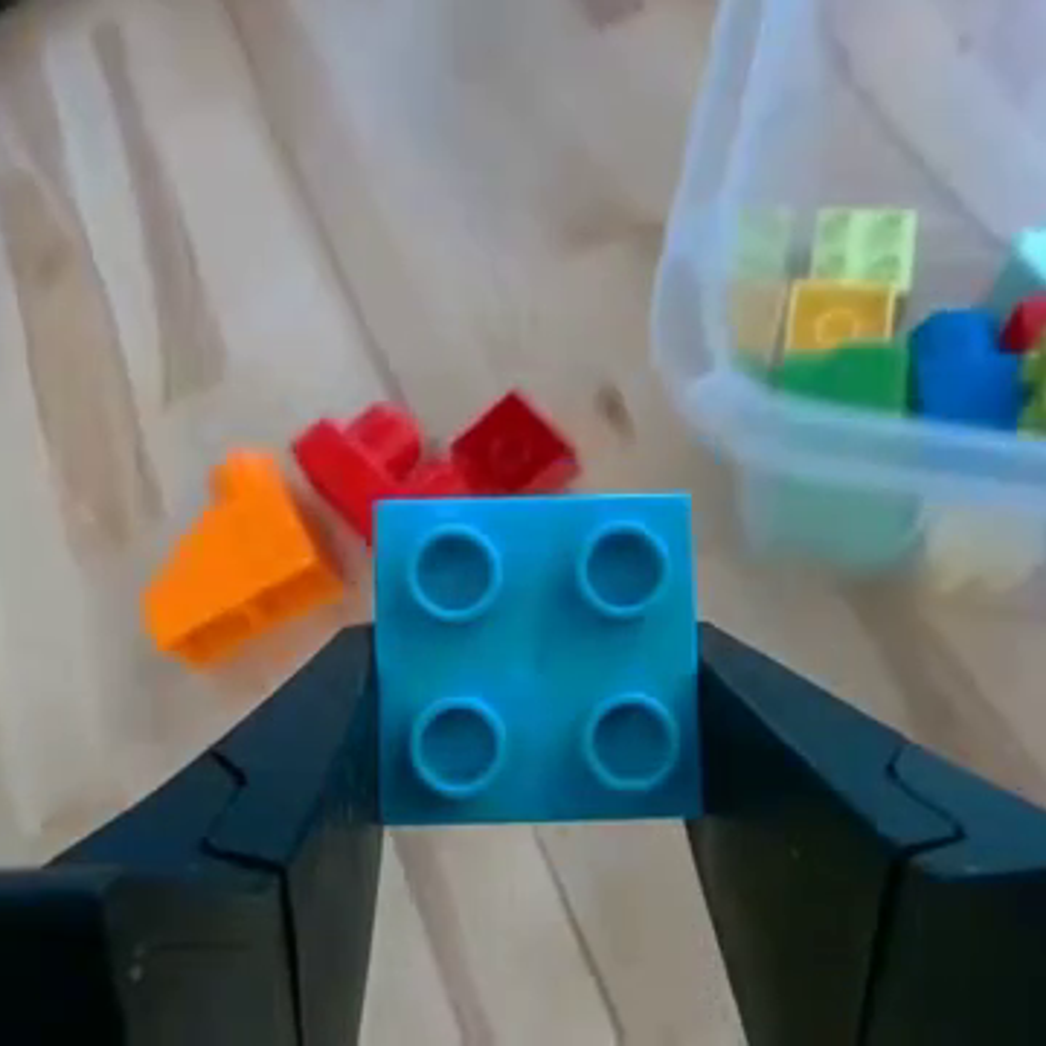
How wide is the small blue block seen at column 533, row 585 from the gripper's point of view?
32 mm
the green block seen at column 861, row 233 vs the small blue block seen at column 533, row 585, which is further away
Options: the green block | the small blue block
the green block
